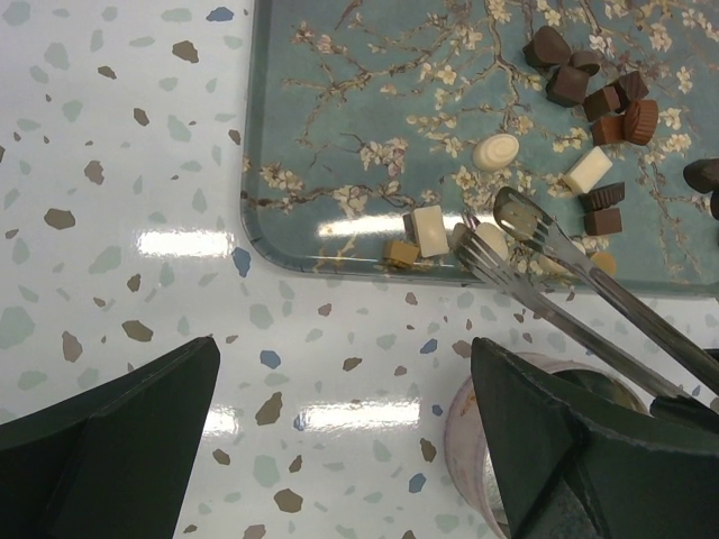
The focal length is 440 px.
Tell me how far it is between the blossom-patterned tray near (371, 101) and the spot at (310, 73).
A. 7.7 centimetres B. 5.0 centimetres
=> B. 5.0 centimetres
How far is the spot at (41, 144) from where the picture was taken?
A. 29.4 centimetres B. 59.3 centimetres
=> A. 29.4 centimetres
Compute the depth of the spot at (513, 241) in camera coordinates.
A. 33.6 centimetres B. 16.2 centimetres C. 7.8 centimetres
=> A. 33.6 centimetres
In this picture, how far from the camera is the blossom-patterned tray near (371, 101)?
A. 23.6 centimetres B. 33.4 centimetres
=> B. 33.4 centimetres
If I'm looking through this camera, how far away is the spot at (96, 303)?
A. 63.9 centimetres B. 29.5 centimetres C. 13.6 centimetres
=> B. 29.5 centimetres
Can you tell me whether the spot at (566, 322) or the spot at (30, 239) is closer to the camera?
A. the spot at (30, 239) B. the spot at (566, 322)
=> B. the spot at (566, 322)
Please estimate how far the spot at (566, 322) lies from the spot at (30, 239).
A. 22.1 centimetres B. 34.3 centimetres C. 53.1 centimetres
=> B. 34.3 centimetres
